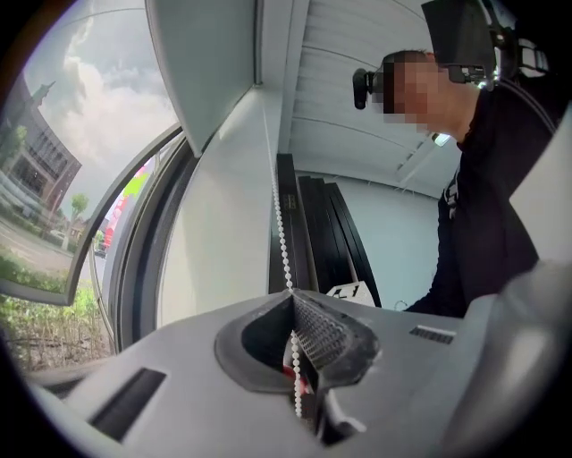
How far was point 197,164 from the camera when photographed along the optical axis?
34.9cm

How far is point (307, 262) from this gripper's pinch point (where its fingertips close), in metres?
0.23

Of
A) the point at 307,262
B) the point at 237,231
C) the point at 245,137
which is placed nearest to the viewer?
the point at 237,231

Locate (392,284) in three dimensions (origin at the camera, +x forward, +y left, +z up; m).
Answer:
(1.295, -1.268, -0.669)

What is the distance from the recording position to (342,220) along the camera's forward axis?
514mm

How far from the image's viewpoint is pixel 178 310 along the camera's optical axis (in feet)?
0.66

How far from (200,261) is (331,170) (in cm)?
187.6

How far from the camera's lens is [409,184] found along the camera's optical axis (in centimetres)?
169.6

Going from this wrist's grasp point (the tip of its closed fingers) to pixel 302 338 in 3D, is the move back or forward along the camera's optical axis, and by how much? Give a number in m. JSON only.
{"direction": "back", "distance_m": 0.020}

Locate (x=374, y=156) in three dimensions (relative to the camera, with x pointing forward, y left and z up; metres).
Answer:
(1.482, -1.159, 0.943)

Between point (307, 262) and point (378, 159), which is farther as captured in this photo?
point (378, 159)

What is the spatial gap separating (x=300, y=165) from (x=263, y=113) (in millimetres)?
1228

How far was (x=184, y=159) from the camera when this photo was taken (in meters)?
0.32

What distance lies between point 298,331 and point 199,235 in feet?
0.91

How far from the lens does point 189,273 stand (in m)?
0.24

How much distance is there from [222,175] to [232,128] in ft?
0.92

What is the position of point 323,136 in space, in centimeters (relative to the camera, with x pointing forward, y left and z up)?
(134.8, -42.0, 105.5)

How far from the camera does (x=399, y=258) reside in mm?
1425

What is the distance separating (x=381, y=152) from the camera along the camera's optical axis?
1.42 meters

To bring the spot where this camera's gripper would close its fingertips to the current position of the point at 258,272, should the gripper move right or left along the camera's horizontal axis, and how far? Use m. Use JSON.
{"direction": "left", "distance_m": 0.062}

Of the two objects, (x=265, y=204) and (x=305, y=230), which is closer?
(x=265, y=204)

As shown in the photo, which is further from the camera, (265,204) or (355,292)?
(265,204)

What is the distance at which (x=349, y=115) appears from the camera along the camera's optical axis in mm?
1112

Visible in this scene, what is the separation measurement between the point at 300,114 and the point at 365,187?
1331mm

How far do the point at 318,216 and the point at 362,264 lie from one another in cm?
24.6

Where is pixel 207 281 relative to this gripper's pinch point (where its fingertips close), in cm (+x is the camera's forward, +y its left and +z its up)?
(12.6, 16.5, -5.3)

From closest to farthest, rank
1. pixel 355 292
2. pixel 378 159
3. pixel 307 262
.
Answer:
pixel 355 292, pixel 307 262, pixel 378 159
